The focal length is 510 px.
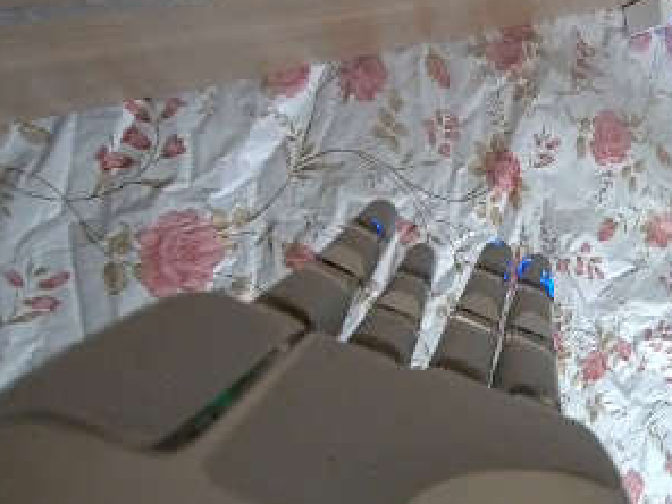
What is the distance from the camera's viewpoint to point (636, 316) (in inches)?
27.83

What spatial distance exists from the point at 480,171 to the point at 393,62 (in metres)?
0.17

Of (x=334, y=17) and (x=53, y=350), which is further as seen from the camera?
(x=53, y=350)

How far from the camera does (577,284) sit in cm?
68.6

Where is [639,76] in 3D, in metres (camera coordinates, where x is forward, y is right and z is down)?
(0.734, 0.491, -0.272)

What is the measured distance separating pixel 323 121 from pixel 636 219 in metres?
0.49

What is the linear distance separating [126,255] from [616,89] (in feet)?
2.24

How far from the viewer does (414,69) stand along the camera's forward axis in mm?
641

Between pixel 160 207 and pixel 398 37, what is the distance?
0.30m

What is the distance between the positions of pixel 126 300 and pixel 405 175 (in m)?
0.31

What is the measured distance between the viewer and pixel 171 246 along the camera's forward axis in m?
0.60

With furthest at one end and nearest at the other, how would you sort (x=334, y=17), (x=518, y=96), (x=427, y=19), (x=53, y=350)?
(x=518, y=96) > (x=53, y=350) > (x=427, y=19) > (x=334, y=17)

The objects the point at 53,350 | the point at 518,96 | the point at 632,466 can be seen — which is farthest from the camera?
the point at 632,466

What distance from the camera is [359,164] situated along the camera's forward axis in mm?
628

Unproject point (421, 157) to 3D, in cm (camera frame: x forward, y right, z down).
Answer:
(63.7, 10.9, -11.0)

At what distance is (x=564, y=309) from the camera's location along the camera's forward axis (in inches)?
26.72

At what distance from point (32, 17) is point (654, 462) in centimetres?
91.2

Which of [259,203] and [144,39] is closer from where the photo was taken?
[144,39]

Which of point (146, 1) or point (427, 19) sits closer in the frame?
point (146, 1)

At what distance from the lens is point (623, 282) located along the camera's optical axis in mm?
707

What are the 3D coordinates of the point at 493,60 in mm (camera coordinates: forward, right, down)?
(666, 214, -244)

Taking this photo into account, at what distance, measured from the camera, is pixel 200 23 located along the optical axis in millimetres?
389

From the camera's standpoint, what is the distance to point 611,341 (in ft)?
2.30
